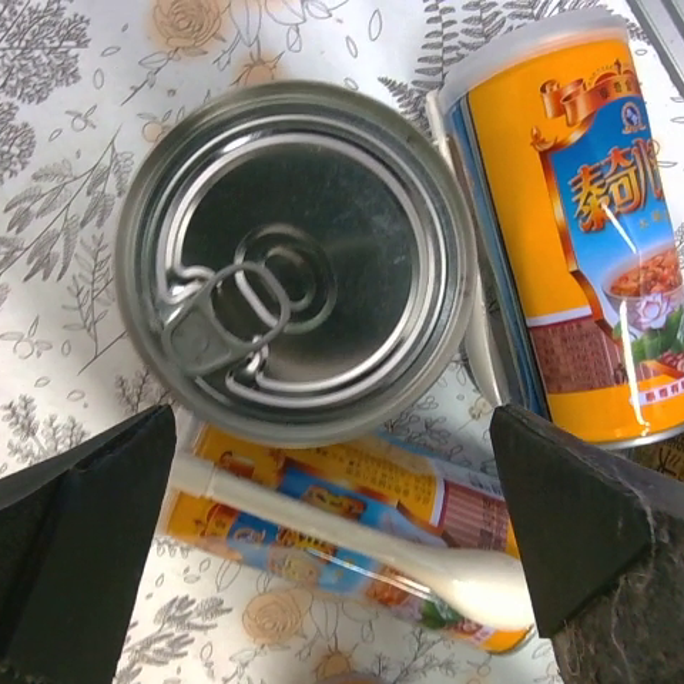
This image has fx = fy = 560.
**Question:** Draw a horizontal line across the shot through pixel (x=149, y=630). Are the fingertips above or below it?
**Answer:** Above.

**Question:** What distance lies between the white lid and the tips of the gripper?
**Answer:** 5.7 inches.

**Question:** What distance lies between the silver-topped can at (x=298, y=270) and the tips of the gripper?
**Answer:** 1.6 inches.

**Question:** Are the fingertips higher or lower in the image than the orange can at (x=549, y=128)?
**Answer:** Lower.

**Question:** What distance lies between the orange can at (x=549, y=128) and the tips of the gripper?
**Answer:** 4.6 inches.

